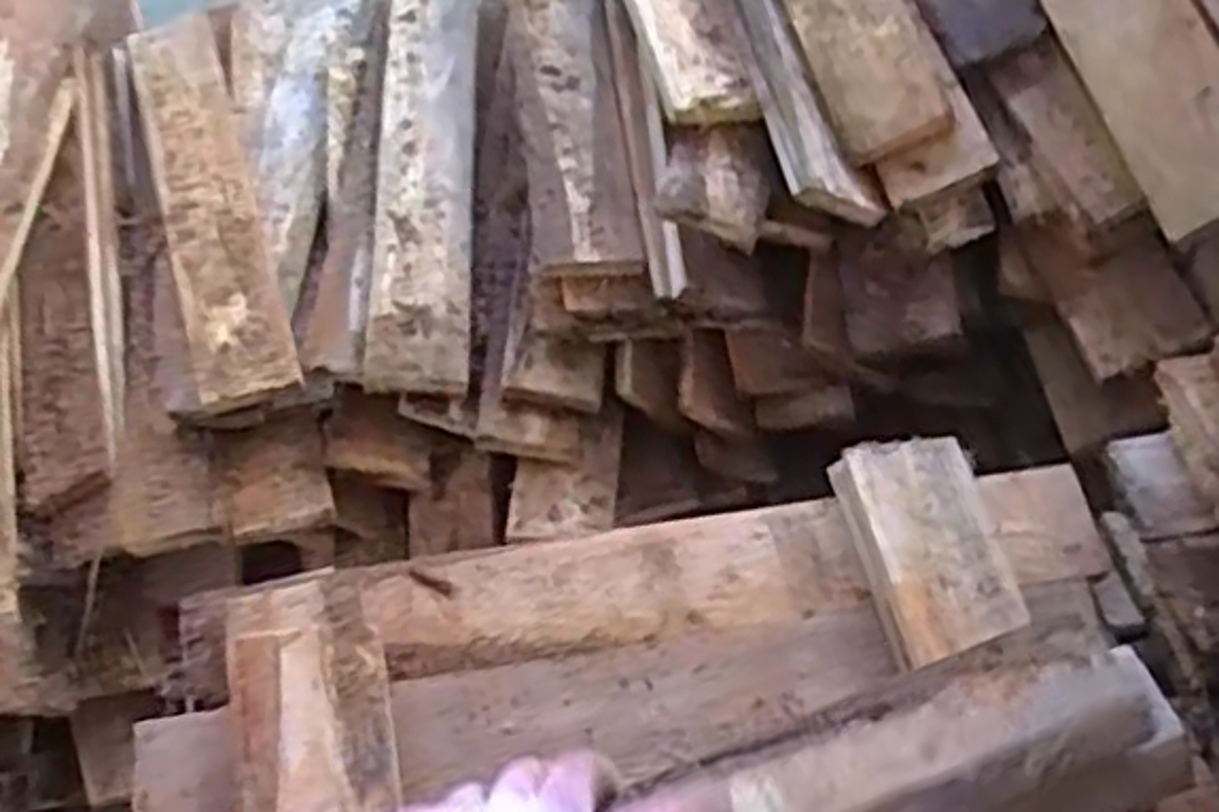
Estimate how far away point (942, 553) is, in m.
0.614
